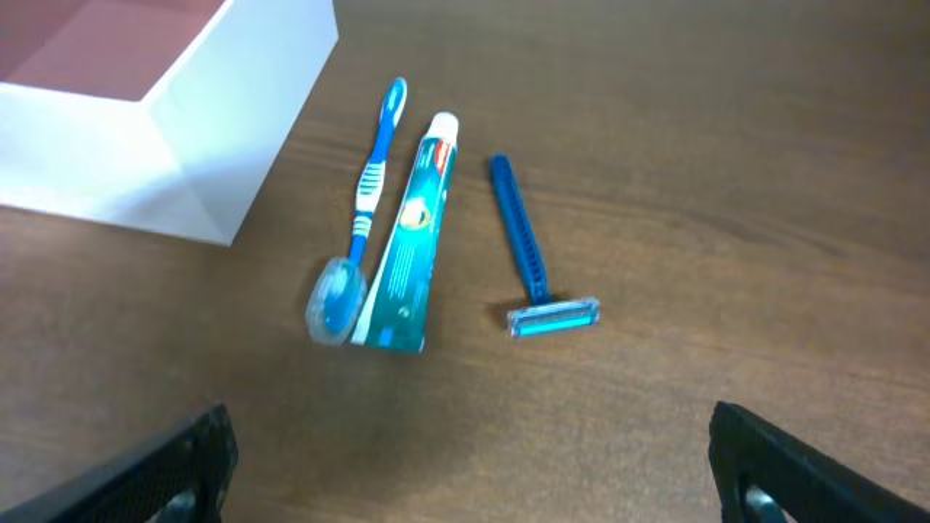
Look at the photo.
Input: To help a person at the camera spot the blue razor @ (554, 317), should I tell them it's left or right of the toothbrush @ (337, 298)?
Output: right
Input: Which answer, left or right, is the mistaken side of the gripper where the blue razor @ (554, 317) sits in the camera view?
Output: left
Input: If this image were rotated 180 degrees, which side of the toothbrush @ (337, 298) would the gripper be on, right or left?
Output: left
